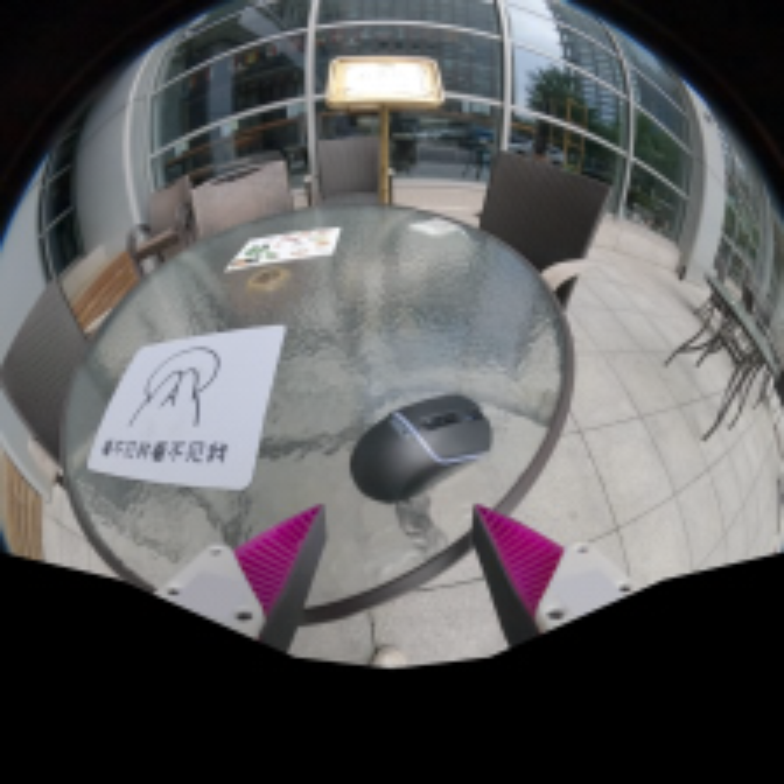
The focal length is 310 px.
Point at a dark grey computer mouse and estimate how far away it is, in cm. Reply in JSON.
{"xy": [418, 446], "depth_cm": 21.1}
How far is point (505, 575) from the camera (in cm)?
8.6
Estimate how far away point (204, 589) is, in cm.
6.7
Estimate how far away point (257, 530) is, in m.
0.20
